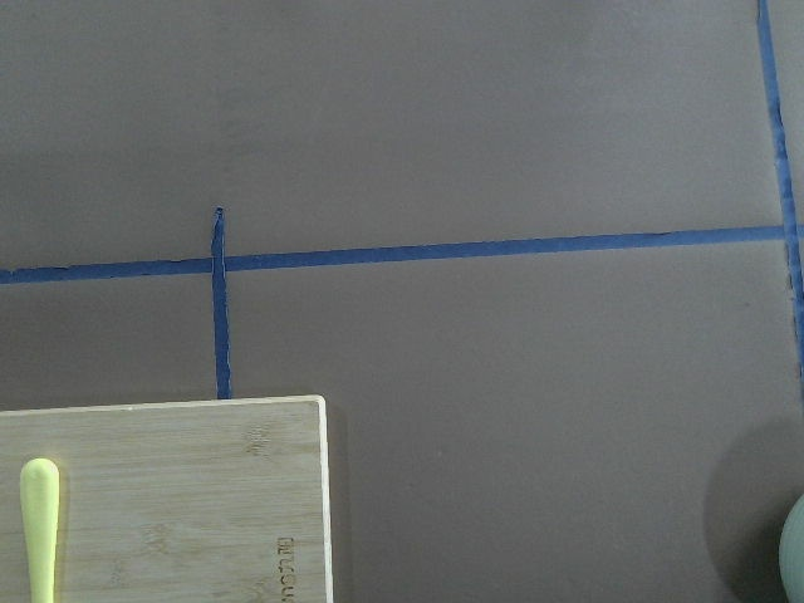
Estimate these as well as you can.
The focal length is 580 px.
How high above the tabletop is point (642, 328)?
Around 0.0 cm
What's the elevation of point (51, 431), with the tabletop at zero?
Around 1.5 cm
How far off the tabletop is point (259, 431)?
Around 1.5 cm
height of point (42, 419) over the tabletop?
Around 1.5 cm
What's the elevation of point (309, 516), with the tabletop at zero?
Around 1.5 cm
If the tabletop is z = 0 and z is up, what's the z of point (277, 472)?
Around 1.6 cm
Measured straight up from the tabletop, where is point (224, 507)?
Around 1.5 cm
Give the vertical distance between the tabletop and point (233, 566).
Around 1.5 cm
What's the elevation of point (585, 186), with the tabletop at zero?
Around 0.0 cm
